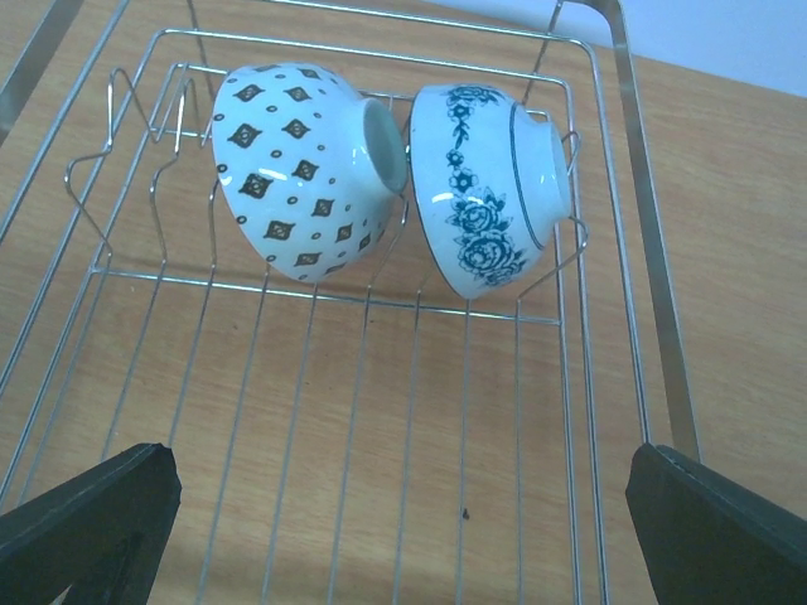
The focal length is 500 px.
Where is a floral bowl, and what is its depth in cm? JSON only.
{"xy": [486, 189], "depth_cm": 21.9}
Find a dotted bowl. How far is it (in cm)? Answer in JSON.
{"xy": [303, 164], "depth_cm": 21.5}
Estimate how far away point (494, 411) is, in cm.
29.6
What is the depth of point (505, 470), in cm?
28.1
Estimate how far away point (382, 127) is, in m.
0.24
